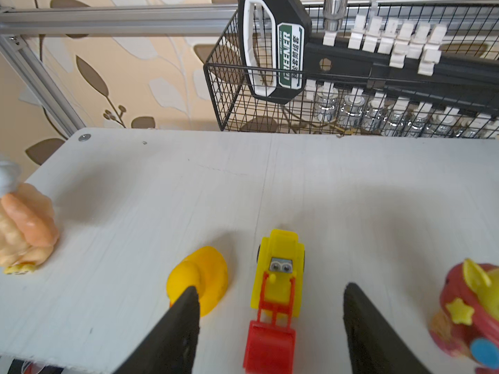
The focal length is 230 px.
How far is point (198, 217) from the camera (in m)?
0.194
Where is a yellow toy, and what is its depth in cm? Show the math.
Pixel: (201, 271)
Edges: (179, 263), (218, 302)
Span in pixels = √((218 − 179)² + (302 − 263)²) = 55 px
Actual span ≈ 3.4 cm
Distance from the camera = focal length × actual span ÷ span in pixels = 230 × 3.4 ÷ 55 = 14.2 cm
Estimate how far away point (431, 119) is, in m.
0.251
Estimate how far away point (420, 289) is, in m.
0.145
